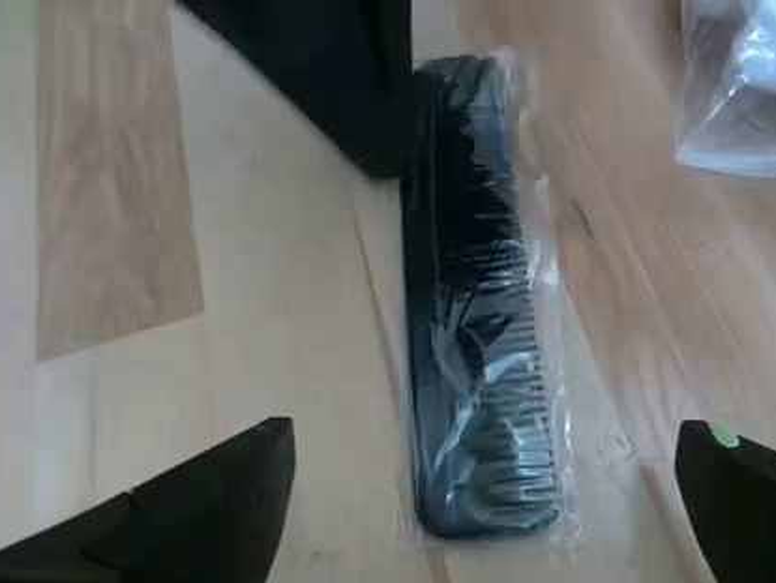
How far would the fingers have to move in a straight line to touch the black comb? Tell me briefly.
roughly 4 cm
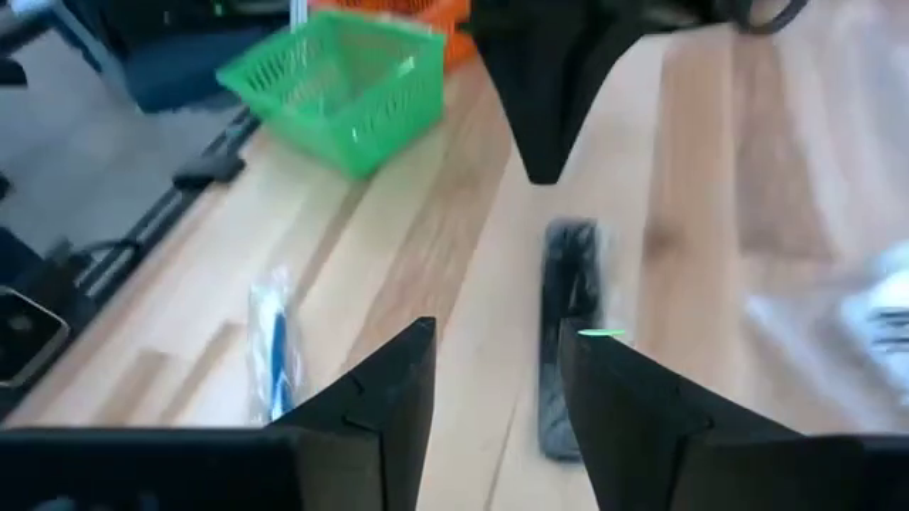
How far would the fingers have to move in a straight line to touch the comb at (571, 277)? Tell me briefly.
roughly 14 cm
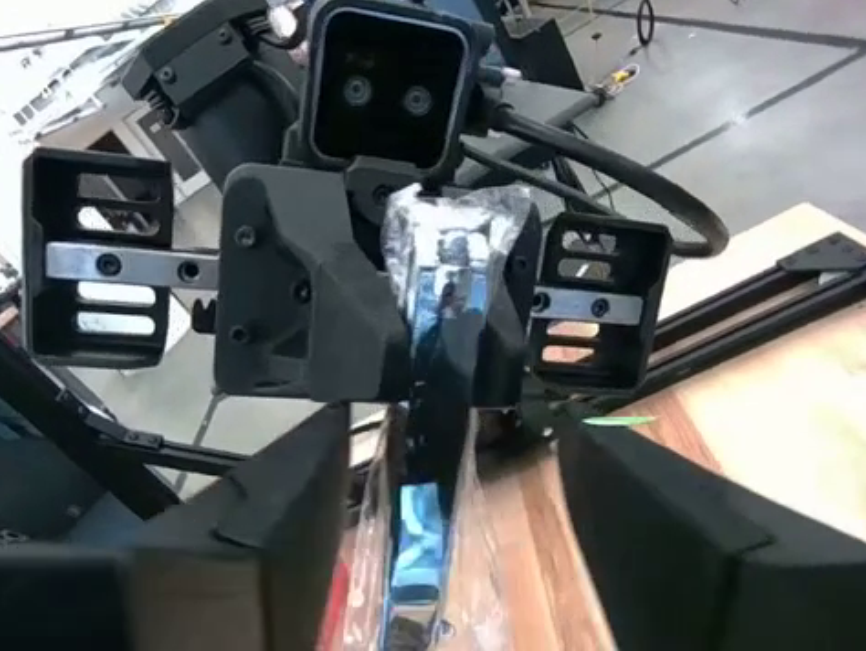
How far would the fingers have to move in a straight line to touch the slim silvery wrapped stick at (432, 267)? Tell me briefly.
roughly 3 cm
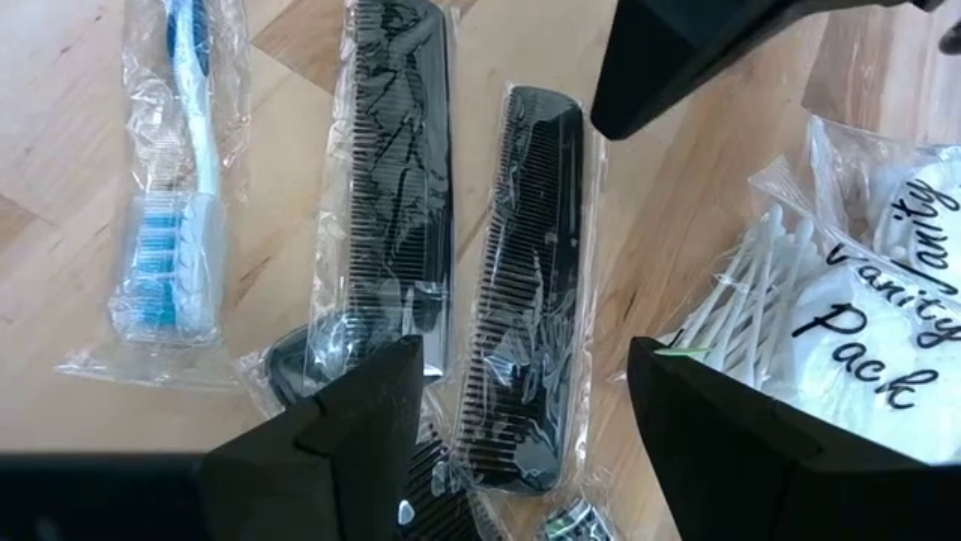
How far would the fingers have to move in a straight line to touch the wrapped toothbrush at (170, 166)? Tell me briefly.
roughly 11 cm
